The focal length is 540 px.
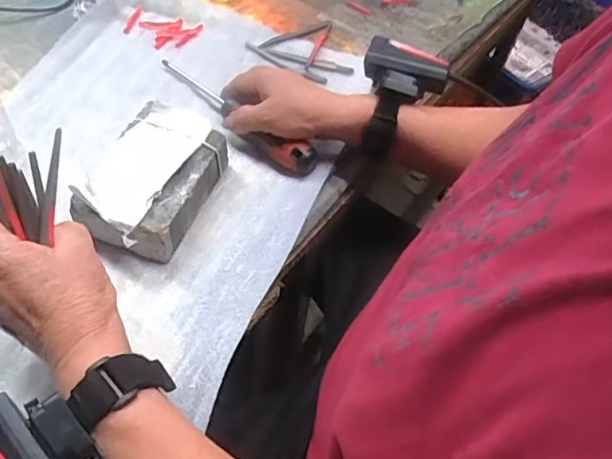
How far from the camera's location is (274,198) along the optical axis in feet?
1.550

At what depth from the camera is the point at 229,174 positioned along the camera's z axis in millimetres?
491

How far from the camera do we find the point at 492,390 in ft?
0.546

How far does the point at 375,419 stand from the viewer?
0.757 feet

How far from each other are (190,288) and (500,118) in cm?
27.2

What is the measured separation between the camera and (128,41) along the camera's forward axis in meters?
0.588

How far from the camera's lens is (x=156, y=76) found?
565 mm

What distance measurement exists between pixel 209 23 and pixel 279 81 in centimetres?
20.2

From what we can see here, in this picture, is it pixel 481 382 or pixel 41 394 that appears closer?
pixel 481 382

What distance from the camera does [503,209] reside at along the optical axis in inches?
9.44

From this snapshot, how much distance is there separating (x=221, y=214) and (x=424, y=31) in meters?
0.354

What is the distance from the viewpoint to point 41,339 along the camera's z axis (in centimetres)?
29.8

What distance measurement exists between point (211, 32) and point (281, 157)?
0.213m

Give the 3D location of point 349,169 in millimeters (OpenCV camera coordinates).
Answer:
(40, -55, 500)

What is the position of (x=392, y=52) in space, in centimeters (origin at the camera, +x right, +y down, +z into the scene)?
(7.1, -14.5, 44.5)

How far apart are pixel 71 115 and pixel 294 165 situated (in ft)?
0.749

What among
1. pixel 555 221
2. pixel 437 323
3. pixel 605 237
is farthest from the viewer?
pixel 437 323

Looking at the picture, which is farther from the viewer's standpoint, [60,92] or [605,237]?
[60,92]

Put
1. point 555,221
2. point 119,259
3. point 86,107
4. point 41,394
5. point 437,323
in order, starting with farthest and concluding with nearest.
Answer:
1. point 86,107
2. point 119,259
3. point 41,394
4. point 437,323
5. point 555,221

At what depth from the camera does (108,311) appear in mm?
310

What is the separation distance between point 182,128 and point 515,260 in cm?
34.4

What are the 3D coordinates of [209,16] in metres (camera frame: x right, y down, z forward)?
(-0.111, -0.244, 0.621)
